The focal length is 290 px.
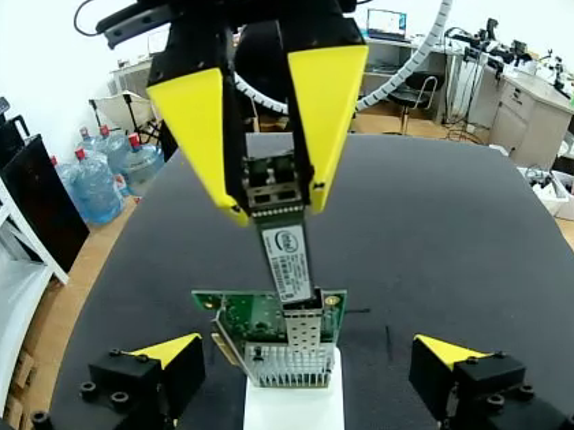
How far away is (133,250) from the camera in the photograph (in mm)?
341

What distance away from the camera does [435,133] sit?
218.7 centimetres

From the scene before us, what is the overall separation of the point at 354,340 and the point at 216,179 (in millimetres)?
211

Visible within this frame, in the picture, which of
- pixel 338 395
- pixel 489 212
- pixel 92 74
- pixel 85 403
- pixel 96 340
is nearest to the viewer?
pixel 85 403

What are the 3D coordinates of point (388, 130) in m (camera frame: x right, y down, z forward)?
(0.825, -0.709, 2.193)

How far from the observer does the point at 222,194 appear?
0.296 feet

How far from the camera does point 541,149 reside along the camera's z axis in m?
1.313

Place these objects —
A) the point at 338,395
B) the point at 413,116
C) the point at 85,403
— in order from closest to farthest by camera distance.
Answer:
the point at 85,403 → the point at 338,395 → the point at 413,116

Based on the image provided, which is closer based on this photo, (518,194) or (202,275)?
(202,275)

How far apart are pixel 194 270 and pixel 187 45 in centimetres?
26.1

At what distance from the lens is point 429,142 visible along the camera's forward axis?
1.683 ft

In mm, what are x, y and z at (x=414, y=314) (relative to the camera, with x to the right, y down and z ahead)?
(125, 98, 251)

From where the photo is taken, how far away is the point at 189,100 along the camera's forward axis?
0.094m

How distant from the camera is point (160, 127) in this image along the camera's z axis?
1890mm

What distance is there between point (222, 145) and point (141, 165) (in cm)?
146.0

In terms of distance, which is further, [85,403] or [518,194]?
[518,194]

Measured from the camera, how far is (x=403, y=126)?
2096mm

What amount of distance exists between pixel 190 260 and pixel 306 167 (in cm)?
27.2

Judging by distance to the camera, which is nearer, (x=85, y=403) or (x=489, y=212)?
(x=85, y=403)

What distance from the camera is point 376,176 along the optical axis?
1.395 ft

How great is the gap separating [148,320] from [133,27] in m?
0.268

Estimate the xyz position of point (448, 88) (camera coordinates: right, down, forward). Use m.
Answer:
(1.400, -1.156, 2.073)

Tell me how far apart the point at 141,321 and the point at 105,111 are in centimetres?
197.8
